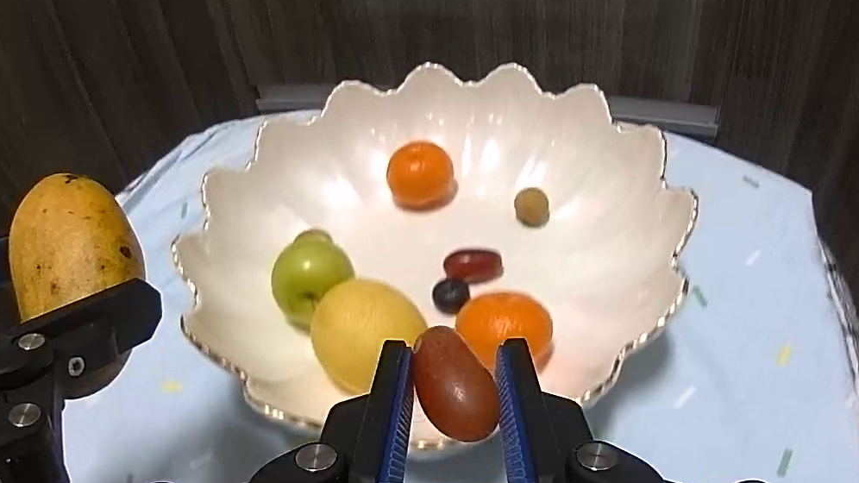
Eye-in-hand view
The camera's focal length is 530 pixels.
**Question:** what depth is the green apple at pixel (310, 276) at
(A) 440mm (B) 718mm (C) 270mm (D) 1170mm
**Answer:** (C)

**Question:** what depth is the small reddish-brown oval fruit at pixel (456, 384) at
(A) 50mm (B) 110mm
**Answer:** (B)

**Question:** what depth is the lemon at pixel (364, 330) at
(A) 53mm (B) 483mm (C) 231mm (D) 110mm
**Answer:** (C)

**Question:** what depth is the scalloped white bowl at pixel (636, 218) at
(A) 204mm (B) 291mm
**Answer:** (B)

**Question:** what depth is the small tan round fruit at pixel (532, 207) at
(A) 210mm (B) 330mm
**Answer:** (B)

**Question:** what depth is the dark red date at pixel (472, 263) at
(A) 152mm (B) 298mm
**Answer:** (B)

